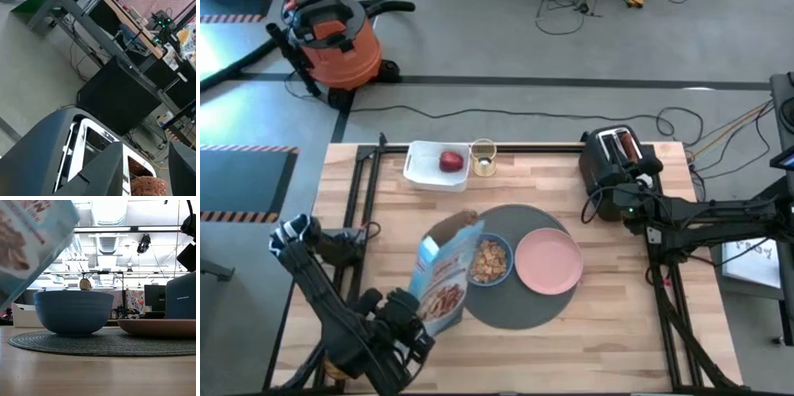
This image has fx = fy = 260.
Q: Is it the case that the point at (131,98) lies farther from the camera than the point at (67,184)? Write 1 for yes and 0 for no.
A: 1
Q: the depth at the point at (70,43)?
A: Around 3.48 m
Q: distance camera the point at (6,99)
A: Around 1.85 m
